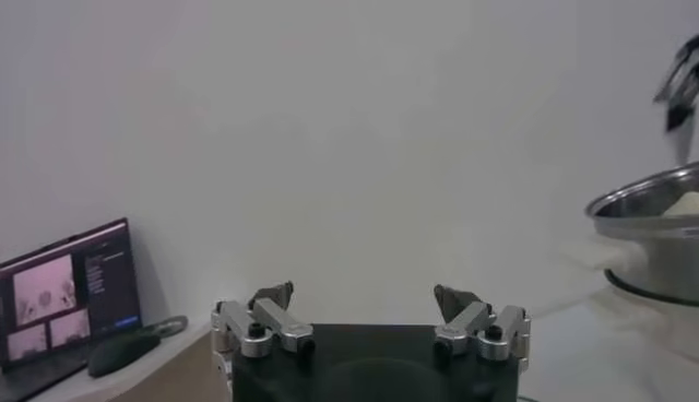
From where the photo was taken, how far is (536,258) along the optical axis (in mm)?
663

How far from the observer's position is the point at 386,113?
0.701 meters

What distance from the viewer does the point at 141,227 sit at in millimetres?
808

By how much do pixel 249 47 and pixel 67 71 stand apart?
17.92 inches

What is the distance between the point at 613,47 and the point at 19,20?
1275mm

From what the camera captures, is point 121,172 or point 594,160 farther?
point 121,172

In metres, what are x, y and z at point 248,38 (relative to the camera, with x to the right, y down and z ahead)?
(-0.211, -0.350, 0.747)

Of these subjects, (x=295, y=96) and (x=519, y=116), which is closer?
(x=519, y=116)

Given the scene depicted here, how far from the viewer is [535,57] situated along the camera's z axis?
0.652m

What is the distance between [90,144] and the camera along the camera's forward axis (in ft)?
2.704

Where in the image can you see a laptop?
[64,290]

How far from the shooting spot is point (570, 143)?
647 millimetres

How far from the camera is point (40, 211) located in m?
0.857

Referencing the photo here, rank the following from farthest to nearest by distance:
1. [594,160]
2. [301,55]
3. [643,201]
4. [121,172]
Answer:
[121,172]
[301,55]
[594,160]
[643,201]

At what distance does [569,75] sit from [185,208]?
2.643 feet

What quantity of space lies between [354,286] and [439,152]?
0.311 metres

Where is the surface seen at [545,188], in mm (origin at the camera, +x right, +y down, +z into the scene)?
(359, -34, 656)

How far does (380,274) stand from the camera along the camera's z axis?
2.340ft
